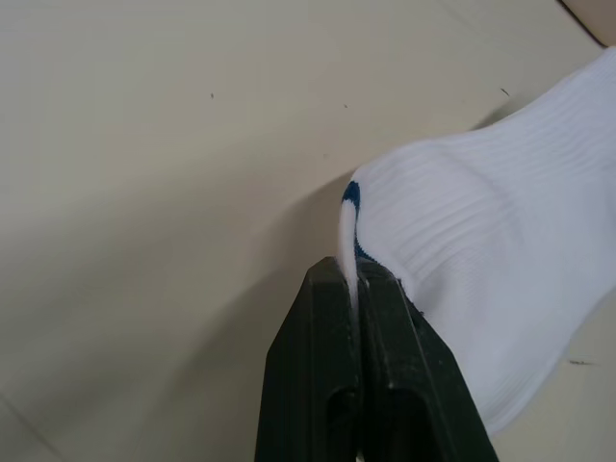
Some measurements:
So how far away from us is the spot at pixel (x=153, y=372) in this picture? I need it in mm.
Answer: 90
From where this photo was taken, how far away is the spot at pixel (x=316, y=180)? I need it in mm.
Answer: 128
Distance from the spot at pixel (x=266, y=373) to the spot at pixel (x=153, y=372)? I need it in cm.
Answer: 4.3
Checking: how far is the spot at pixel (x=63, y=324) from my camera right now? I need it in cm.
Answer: 8.8
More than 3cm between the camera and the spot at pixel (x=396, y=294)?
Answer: Yes
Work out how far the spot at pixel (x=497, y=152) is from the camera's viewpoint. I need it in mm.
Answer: 142
